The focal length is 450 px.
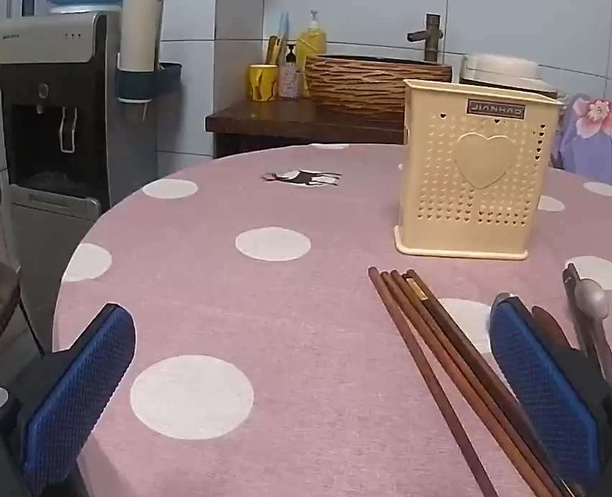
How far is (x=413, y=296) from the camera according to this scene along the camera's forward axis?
1.091 ft

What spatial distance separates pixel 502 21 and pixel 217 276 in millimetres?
1288

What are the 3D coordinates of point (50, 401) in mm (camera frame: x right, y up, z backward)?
(-48, -31, -71)

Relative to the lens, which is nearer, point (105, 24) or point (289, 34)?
point (105, 24)

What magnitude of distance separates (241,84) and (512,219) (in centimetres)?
101.0

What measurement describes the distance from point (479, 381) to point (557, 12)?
4.537 ft

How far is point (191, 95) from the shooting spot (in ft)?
3.459

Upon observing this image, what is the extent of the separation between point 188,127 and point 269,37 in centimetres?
47.1

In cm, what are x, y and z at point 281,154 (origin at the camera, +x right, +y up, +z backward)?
(-4.0, 15.1, -70.5)

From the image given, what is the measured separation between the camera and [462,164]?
0.363 metres

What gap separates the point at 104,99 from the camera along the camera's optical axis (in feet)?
2.746

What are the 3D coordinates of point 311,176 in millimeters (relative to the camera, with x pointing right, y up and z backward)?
(7, 101, -614)

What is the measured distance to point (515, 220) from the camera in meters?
0.384

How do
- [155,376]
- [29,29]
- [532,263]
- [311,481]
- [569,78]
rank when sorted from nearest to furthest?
[311,481] < [155,376] < [532,263] < [29,29] < [569,78]

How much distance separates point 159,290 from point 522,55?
1.347 m

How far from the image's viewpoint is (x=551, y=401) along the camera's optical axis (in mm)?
76

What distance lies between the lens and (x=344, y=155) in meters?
0.720

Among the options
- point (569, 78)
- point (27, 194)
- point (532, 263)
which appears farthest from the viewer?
point (569, 78)

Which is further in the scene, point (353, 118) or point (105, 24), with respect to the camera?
point (353, 118)

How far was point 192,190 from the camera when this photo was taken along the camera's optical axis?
0.540 meters

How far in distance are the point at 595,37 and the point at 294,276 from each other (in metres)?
1.407

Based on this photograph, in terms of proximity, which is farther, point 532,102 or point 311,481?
point 532,102

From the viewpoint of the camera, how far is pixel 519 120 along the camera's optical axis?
33.7cm
